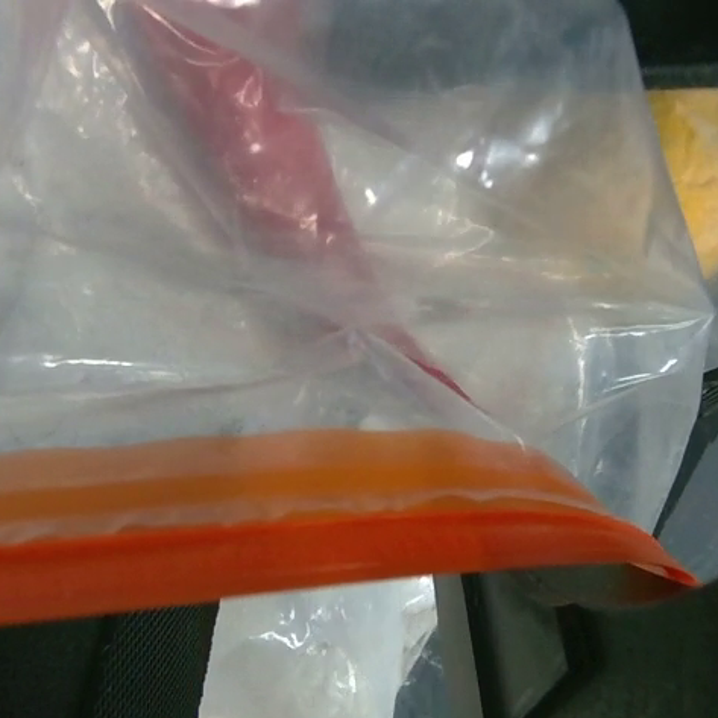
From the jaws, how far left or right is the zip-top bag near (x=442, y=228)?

Right 1.0 in

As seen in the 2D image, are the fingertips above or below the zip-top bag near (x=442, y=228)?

Below

